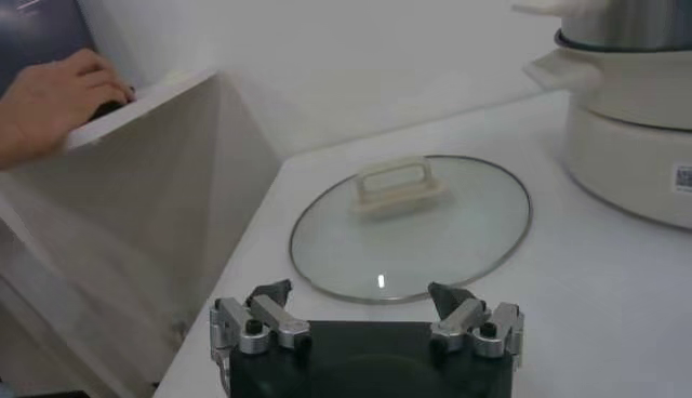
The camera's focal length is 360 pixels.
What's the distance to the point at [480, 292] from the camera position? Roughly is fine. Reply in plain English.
The point at [480, 292] lies at roughly 30 cm from the camera.

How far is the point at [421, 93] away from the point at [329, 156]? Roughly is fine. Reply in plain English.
The distance from the point at [421, 93] to the point at [329, 156] is 20 cm.

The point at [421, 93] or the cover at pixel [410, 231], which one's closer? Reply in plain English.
Of the point at [421, 93] and the cover at pixel [410, 231], the one nearer the lens is the cover at pixel [410, 231].

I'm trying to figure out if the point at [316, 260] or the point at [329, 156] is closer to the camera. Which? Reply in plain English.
Comparing the point at [316, 260] with the point at [329, 156], the nearer to the camera is the point at [316, 260].

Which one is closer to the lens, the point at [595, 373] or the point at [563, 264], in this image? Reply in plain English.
Of the point at [595, 373] and the point at [563, 264], the camera is closer to the point at [595, 373].

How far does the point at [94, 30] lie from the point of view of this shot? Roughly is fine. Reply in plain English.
The range from the camera to the point at [94, 30] is 63 cm.

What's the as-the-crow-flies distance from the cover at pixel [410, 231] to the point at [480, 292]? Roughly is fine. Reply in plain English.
The vector from the cover at pixel [410, 231] to the point at [480, 292] has a length of 11 cm.

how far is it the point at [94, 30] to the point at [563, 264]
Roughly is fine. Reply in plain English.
distance from the point at [94, 30] to the point at [563, 264] is roughly 80 cm

